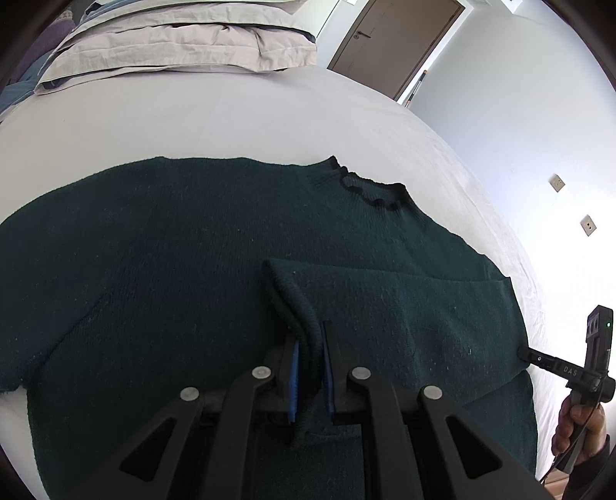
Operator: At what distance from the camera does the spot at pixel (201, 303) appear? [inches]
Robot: 4 inches
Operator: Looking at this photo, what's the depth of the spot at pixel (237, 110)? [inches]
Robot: 10 inches
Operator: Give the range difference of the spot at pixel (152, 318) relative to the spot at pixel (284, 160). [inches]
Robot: -5 inches
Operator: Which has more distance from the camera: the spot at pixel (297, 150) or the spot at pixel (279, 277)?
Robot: The spot at pixel (297, 150)
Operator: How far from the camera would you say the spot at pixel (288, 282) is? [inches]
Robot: 5 inches
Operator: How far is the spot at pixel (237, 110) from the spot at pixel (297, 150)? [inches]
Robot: 5 inches
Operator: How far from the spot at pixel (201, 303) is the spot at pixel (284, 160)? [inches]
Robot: 7 inches
